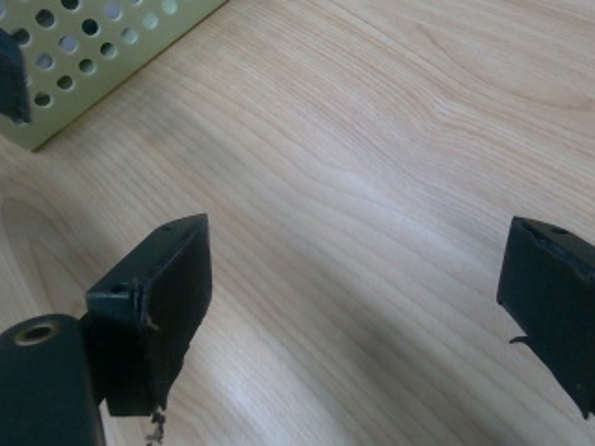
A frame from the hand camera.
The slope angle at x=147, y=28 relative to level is 90 deg.
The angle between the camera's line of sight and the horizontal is 61 deg.
